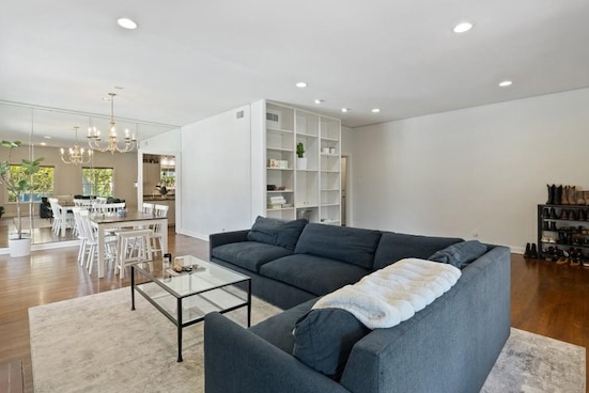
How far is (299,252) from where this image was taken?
338 centimetres

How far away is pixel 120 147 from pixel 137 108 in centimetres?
192

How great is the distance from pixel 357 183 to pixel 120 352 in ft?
21.5

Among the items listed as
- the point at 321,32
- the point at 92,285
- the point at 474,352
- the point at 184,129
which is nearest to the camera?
the point at 474,352

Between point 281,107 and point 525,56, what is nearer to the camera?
point 525,56

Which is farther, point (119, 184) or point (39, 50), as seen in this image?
point (119, 184)

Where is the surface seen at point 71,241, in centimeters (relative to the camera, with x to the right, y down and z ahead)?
(-450, 91, 625)

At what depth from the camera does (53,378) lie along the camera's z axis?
2030 millimetres

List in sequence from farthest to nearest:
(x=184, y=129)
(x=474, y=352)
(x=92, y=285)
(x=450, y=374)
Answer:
(x=184, y=129) > (x=92, y=285) > (x=474, y=352) > (x=450, y=374)

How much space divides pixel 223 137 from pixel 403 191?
4.25m

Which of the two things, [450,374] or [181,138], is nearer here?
[450,374]

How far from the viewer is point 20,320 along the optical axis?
2870mm

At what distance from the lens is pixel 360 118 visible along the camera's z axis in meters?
6.81

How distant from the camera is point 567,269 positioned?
4303 millimetres

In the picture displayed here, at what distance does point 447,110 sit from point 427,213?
7.26 feet

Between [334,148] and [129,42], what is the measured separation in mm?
4665

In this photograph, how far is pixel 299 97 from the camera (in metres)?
5.22

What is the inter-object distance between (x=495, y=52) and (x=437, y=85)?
1.20m

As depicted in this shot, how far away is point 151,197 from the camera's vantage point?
318 inches

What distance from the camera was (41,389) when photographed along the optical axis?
6.34 feet

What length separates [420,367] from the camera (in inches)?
42.7

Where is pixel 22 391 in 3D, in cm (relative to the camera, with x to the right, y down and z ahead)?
(-168, 121, 195)

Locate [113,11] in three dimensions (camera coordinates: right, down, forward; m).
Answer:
(-1.56, -1.61, 2.62)
